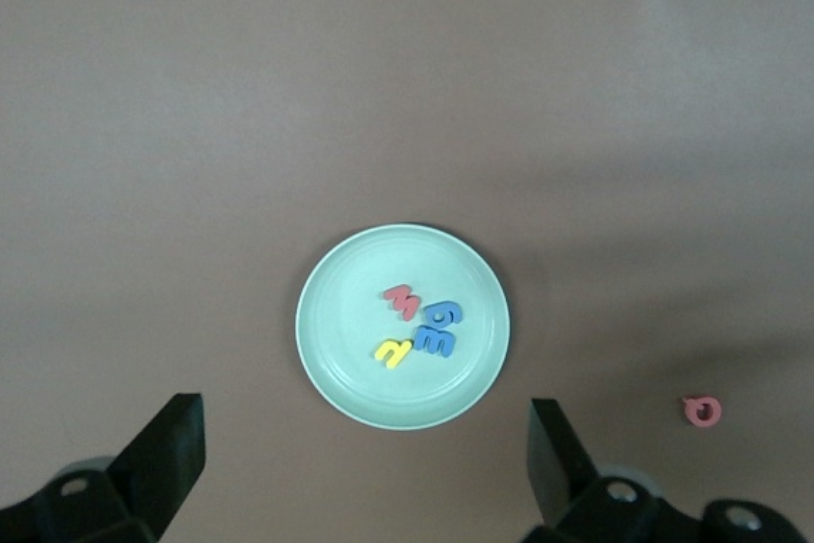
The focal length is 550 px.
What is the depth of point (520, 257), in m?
0.533
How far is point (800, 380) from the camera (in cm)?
55.2
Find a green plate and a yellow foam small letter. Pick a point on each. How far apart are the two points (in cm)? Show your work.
Green plate: pixel (345, 317), depth ≈ 53.4 cm
Yellow foam small letter: pixel (392, 347), depth ≈ 53.3 cm
Offset across the image ≈ 5.4 cm
Depth offset = 53.4 - 53.3 = 0.1 cm
Straight-line distance = √(offset across the image² + depth offset²) = √(5.4² + 0.1²) = 5.4 cm
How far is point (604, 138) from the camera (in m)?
0.518
